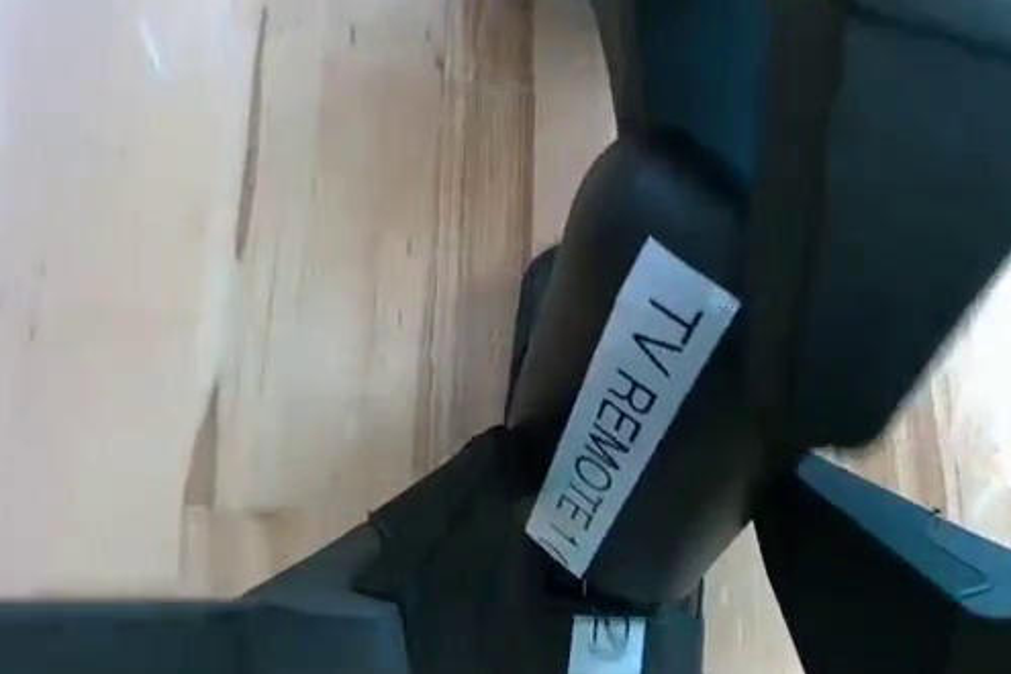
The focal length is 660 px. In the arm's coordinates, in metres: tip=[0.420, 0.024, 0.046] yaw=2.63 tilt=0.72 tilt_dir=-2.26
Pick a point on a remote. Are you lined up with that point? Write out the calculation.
Remote: pixel (644, 423)
Where the gripper would land if lowered vertically: (636, 469)
Offset right in the picture: about -0.007 m
Offset up in the picture: about -0.002 m
Picture right, in the arm's axes = (cos(yaw), sin(yaw)) = (cos(2.63), sin(2.63)) = (-0.872, 0.490)
Picture up, in the arm's axes = (-sin(yaw), cos(yaw)) = (-0.490, -0.872)
Move = offset right * picture right + offset up * picture up = -0.007 * (-0.872, 0.490) + (-0.002) * (-0.490, -0.872) = (0.007, -0.002) m
Goal = tip + move = (0.420, 0.024) + (0.007, -0.002) = (0.427, 0.022) m
Length of the move = sqrt(0.007^2 + (-0.002)^2) = 0.007 m
Lined up (within 0.02 m)? 0.007 < 0.02, so yes
